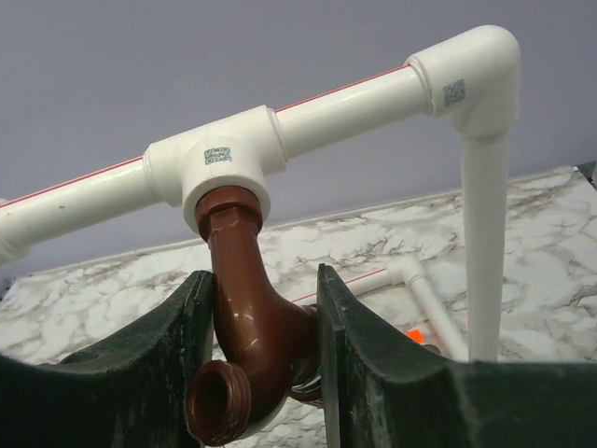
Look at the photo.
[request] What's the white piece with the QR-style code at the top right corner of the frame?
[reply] A pipe elbow fitting
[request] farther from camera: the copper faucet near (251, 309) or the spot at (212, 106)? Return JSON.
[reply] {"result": "spot at (212, 106)"}
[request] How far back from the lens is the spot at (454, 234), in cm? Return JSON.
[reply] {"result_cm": 62.4}
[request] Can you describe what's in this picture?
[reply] A black gripper holds a glossy brown pipe-like fitting at a white tee in a white pipe frame, with a marble-patterned surface and a grey wall behind.
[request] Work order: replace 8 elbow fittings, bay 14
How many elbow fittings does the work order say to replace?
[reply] It says to replace 8 elbow fittings.
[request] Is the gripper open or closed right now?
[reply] Closed around a part
